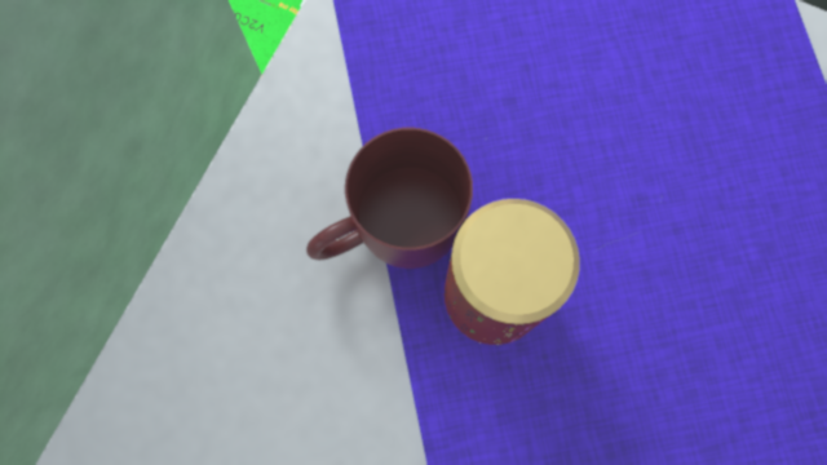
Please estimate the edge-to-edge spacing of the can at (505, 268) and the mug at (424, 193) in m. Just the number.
0.007

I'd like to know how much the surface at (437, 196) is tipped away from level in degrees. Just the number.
0

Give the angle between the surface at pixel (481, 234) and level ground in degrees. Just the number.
0

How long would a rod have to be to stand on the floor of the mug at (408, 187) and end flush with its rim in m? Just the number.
0.064

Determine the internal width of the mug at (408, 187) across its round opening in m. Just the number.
0.074

